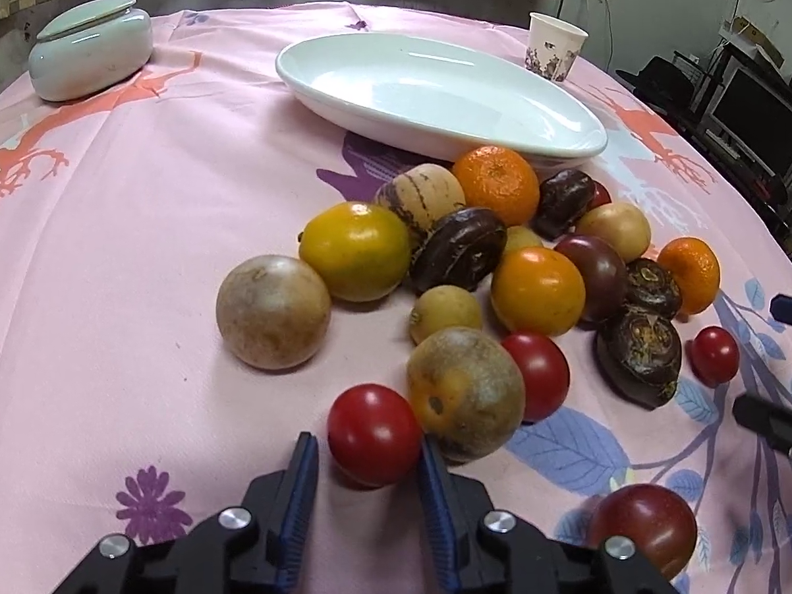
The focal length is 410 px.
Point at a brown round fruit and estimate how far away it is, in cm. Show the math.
Position in the image: (271, 304)
Edges: (273, 255), (273, 370)
Apparent span = 370 - 255 = 115 px
Real span ~ 3.8 cm
Depth = focal length * real span / apparent span = 410 * 3.8 / 115 = 13.5 cm
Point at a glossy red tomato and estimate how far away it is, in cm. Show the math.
Position in the image: (373, 429)
Edges: (352, 388), (394, 481)
Apparent span = sqrt((394 - 352)**2 + (481 - 388)**2) = 102 px
Real span ~ 2.9 cm
Depth = focal length * real span / apparent span = 410 * 2.9 / 102 = 11.7 cm
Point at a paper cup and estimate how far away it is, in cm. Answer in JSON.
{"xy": [553, 45], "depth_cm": 33.1}
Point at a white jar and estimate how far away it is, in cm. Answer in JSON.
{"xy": [95, 42], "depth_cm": 23.0}
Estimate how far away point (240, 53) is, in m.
0.32
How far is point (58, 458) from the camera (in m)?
0.11
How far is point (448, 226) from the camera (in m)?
0.15
